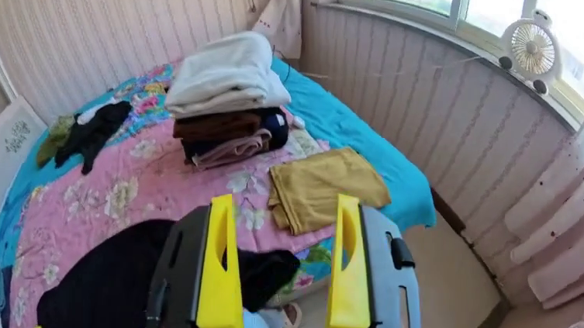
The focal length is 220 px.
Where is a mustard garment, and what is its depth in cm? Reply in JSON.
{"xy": [303, 196], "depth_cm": 58.4}
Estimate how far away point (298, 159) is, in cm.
72.4
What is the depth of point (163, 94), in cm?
117.7
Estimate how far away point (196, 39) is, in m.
1.584
